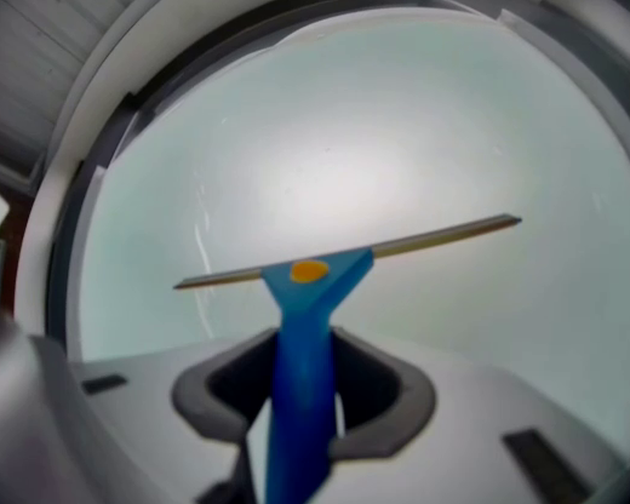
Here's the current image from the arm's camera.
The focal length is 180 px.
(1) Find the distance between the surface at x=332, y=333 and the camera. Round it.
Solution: approx. 10cm
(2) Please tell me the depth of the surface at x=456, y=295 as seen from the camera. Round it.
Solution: approx. 12cm
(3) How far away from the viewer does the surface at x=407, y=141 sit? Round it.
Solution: approx. 16cm
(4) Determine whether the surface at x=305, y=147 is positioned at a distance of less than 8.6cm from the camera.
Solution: nope
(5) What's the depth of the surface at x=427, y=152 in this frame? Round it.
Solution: approx. 15cm
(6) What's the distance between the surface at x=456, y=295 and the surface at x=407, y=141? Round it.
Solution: approx. 15cm
